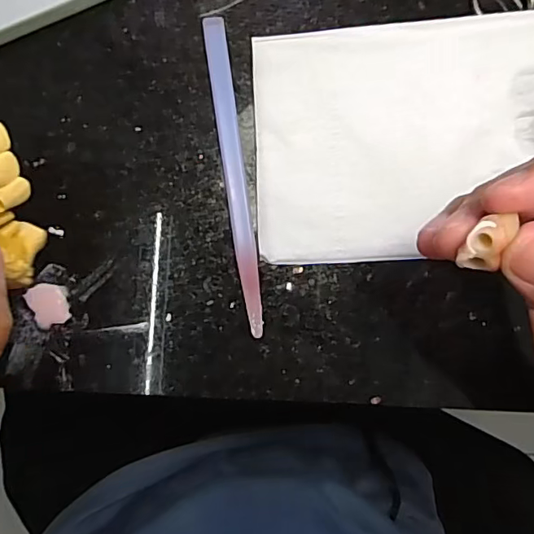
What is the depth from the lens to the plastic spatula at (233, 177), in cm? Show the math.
Edge pixels: (211, 16), (257, 339)
Physical size across the view ≈ 14.3 cm
Size in the image = √((257 - 211)² + (339 - 16)²) = 326 px
Focal length ≈ 520 px
Depth = focal length × physical size / size in the image = 520 × 14.3 / 326 = 22.8 cm
